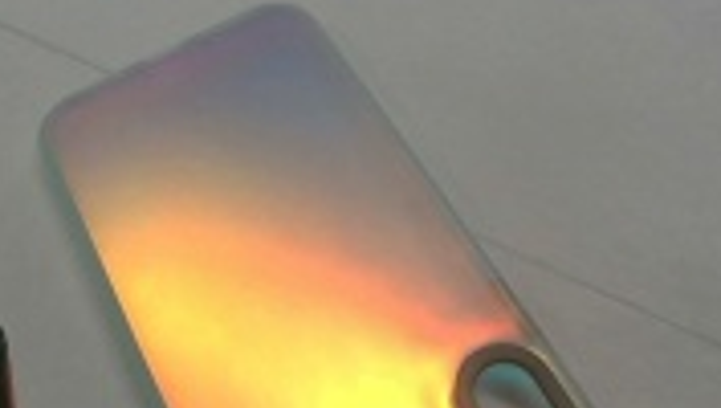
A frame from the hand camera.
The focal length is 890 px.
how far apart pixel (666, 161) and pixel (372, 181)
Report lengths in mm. approx. 68 millimeters
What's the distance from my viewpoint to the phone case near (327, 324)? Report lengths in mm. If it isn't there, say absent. approx. 191 millimeters
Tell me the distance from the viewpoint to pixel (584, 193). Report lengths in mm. approx. 204 millimeters
